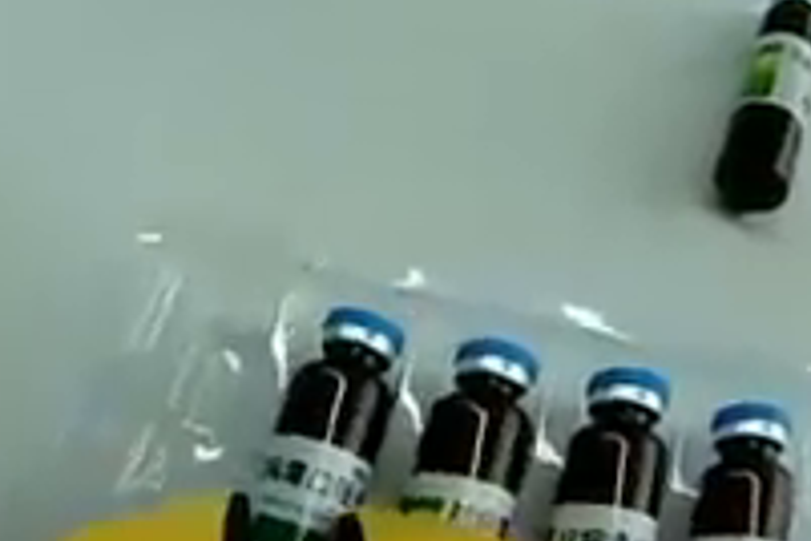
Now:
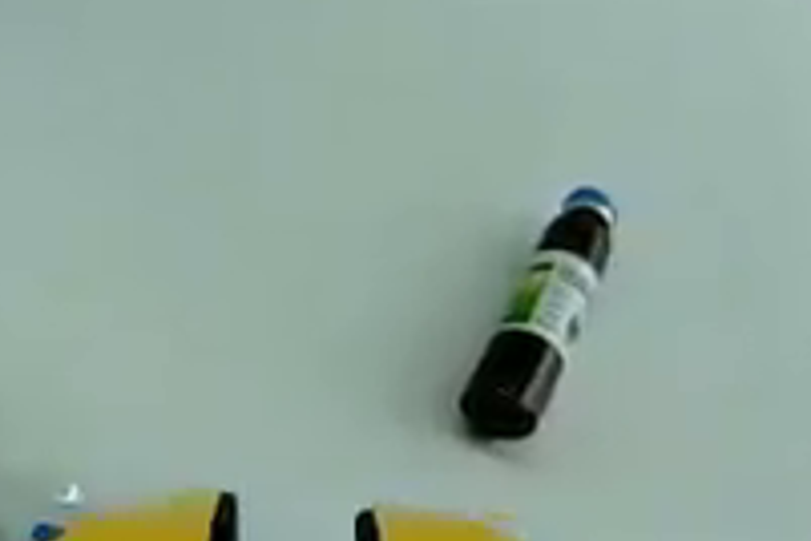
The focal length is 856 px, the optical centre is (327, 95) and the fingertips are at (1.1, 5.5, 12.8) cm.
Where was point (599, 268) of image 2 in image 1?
out of view
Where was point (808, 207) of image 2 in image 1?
out of view
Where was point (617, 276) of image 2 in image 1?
out of view
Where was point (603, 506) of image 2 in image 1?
out of view
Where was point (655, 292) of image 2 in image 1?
out of view
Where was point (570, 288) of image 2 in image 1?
[799, 67]
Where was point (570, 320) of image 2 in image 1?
[804, 96]
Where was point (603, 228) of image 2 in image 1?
out of view
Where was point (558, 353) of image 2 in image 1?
[799, 124]
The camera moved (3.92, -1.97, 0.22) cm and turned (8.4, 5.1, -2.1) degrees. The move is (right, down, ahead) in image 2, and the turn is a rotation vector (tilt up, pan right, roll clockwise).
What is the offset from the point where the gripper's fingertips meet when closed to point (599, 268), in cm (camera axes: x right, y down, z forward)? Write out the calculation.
In image 1: out of view, so can't triangulate
Depth ≈ 19.6 cm
Right of the camera ≈ 6.5 cm
Down from the camera ≈ 4.2 cm
From the fingertips = (right, down, depth) - fingertips = (6.5, 4.2, 19.6) - (1.1, 5.5, 12.8) = (5.4, -1.3, 6.8) cm
Between the fingers? no
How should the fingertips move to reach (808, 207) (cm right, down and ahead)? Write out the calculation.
In image 1: out of view, so can't triangulate
Depth ≈ 23.2 cm
Right of the camera ≈ 14.8 cm
Down from the camera ≈ 3.4 cm
From the fingertips = (right, down, depth) - fingertips = (14.8, 3.4, 23.2) - (1.1, 5.5, 12.8) = (13.7, -2.1, 10.4) cm
Between the fingers? no
